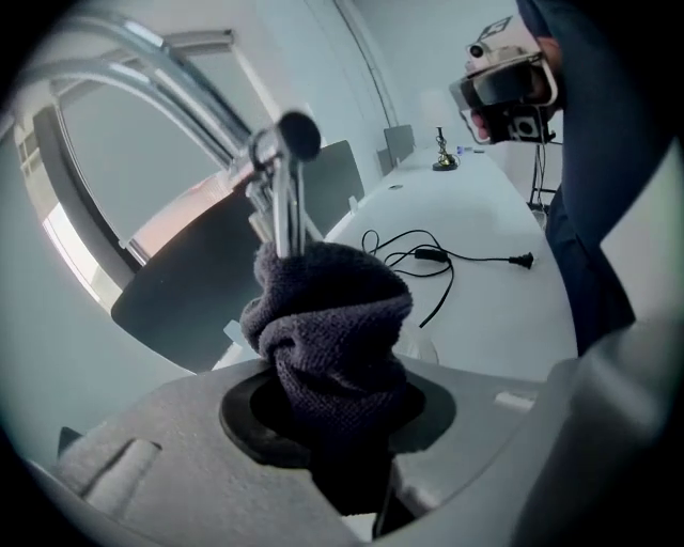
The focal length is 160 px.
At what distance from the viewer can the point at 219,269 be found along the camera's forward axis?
11.10 inches

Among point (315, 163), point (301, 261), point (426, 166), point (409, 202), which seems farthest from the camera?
point (426, 166)

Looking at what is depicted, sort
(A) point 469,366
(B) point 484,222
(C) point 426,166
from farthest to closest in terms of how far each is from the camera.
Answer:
(C) point 426,166 → (B) point 484,222 → (A) point 469,366

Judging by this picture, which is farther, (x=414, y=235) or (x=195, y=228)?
(x=414, y=235)

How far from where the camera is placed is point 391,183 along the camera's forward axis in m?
0.73

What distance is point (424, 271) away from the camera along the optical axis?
296mm

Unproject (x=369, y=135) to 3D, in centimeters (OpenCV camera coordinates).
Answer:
(17.4, -83.9, 80.0)

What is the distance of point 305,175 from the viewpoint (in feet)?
1.32

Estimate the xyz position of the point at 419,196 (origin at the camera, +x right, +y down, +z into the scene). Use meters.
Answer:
(0.296, -0.288, 0.537)

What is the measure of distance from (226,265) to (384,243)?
0.38 meters

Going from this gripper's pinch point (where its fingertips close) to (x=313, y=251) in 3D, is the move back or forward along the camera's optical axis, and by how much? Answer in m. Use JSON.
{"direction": "back", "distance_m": 0.047}

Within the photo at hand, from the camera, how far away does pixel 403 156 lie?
3.295 feet

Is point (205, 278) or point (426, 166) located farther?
point (426, 166)

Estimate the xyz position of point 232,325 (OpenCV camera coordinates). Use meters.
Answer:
(-0.239, 0.117, 0.308)

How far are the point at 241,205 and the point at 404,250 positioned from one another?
379mm

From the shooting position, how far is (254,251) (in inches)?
13.33

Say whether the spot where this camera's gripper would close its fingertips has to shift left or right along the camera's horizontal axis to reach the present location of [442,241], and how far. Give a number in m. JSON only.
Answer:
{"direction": "right", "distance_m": 0.232}

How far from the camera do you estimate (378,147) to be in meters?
0.90

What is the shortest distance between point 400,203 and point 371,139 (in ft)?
2.09

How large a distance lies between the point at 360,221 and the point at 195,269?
19.00 inches

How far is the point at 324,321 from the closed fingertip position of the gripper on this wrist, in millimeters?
65

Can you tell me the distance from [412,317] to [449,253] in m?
0.18

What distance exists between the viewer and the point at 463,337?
0.626ft

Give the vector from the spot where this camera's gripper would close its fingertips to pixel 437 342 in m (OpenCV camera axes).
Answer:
(0.132, 0.048, 0.092)

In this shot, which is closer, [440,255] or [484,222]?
[440,255]

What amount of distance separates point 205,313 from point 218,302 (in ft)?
0.11

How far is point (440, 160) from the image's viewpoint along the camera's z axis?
684 millimetres
